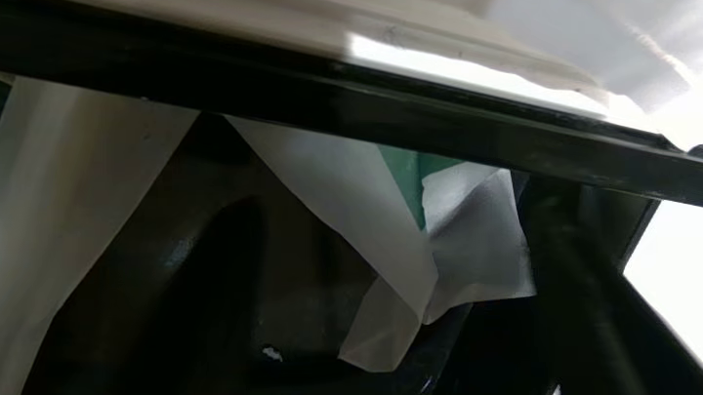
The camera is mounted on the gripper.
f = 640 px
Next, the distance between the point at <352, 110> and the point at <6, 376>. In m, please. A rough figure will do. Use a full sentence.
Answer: The 3D distance between the point at <352, 110> and the point at <6, 376> comes to 0.09 meters.
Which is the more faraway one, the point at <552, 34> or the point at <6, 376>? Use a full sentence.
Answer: When the point at <552, 34> and the point at <6, 376> are compared by camera distance, the farther is the point at <6, 376>.
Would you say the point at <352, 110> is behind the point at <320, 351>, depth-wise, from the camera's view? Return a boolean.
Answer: False
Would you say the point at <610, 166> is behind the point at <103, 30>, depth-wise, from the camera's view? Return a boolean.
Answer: True
